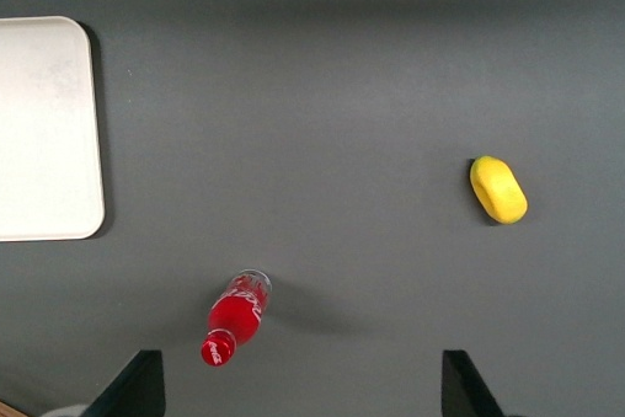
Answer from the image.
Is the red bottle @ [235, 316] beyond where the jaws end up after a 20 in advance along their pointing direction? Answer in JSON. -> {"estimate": false}
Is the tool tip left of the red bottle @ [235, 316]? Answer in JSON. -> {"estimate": false}
